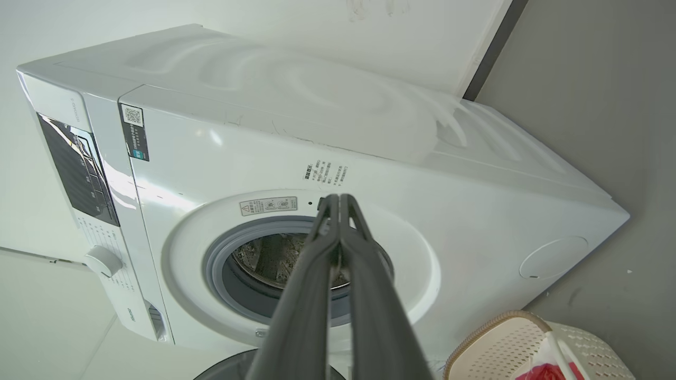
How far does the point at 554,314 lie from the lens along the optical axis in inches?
18.98

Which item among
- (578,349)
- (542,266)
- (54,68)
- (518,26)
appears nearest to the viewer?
(54,68)

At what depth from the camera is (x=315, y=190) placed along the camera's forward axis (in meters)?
0.331

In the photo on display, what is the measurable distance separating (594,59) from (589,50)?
29 mm

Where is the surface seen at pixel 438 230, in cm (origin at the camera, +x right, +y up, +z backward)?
(14.8, -6.2, -38.0)

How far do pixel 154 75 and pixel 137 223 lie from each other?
20.7 cm

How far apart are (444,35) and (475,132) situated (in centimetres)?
43.3

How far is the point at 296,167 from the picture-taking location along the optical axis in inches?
12.21

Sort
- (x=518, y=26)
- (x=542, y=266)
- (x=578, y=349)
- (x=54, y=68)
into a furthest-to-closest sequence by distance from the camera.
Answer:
(x=518, y=26)
(x=542, y=266)
(x=578, y=349)
(x=54, y=68)

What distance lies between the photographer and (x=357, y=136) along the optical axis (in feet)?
1.111

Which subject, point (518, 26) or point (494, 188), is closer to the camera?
point (494, 188)

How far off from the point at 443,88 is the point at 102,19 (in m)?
1.079

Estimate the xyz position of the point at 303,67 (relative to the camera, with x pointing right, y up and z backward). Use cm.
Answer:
(-7.4, 27.3, -58.3)

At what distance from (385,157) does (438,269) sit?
246 millimetres

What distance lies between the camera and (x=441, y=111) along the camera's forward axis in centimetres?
59.7

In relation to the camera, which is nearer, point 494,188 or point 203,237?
point 494,188

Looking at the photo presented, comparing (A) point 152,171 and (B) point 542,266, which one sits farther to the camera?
(B) point 542,266

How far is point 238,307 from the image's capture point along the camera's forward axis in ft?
1.744

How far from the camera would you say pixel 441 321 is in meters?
0.546

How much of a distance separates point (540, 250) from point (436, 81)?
0.637 metres

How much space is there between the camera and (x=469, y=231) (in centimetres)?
38.5

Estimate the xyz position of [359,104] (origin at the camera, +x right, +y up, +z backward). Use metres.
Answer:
(0.041, 0.148, -0.460)

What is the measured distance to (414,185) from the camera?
0.330 m
